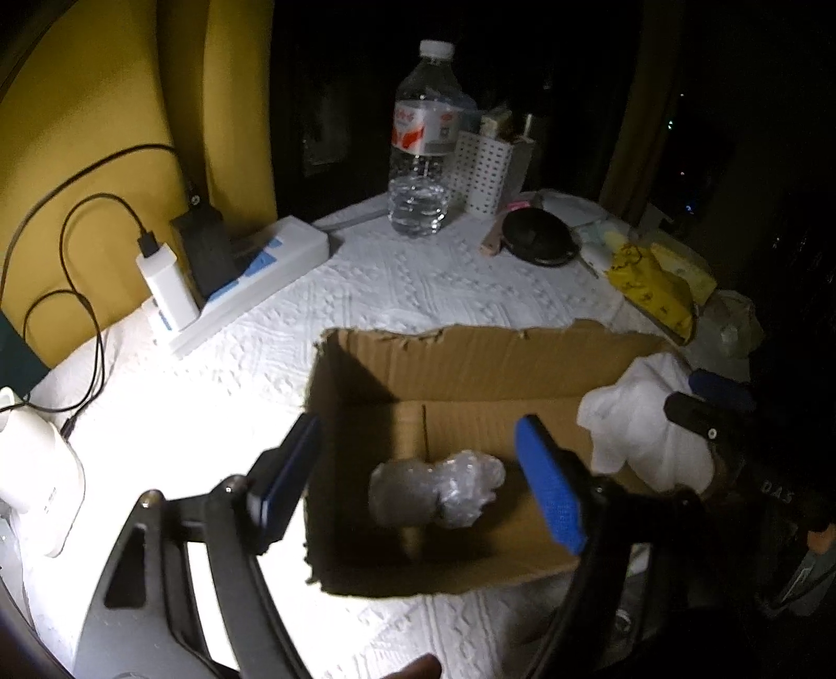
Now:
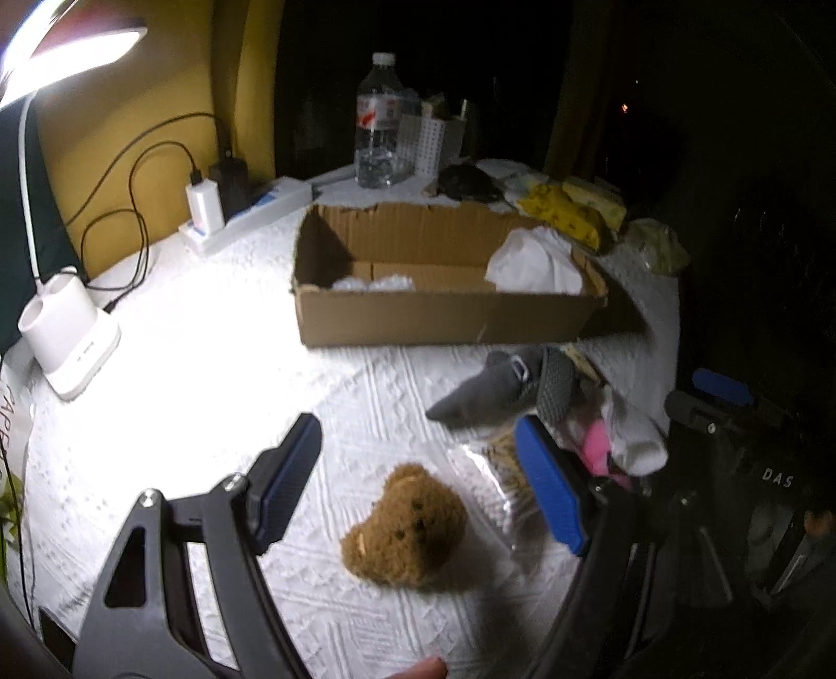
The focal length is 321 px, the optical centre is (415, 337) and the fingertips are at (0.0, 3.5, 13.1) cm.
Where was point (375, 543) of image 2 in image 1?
out of view
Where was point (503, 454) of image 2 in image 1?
out of view
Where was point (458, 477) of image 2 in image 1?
out of view
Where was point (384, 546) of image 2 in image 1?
out of view
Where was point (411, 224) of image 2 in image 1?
[492, 356]
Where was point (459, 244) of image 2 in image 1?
[553, 376]
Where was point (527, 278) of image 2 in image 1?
[636, 433]
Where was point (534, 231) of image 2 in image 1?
[650, 360]
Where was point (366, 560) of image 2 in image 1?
out of view
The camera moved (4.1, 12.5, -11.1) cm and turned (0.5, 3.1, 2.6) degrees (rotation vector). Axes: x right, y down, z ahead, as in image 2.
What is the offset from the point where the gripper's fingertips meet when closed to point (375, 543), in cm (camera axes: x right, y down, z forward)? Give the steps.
Same point in image 1: out of view, so can't triangulate
Depth by eye ≈ 13.7 cm
Right of the camera ≈ -2.0 cm
Down from the camera ≈ 10.4 cm
Offset = (right, down, depth) − fingertips = (-2.0, 10.4, 13.7) − (0.0, 3.5, 13.1) = (-2.0, 6.9, 0.6) cm
Is that point where the fingertips would close? no
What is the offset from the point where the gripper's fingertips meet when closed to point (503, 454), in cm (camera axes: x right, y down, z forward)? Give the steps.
Same point in image 1: out of view, so can't triangulate
Depth by eye ≈ 18.1 cm
Right of the camera ≈ 5.3 cm
Down from the camera ≈ 7.1 cm
Offset = (right, down, depth) − fingertips = (5.3, 7.1, 18.1) − (0.0, 3.5, 13.1) = (5.3, 3.6, 5.0) cm
Is that point where the fingertips would close? no
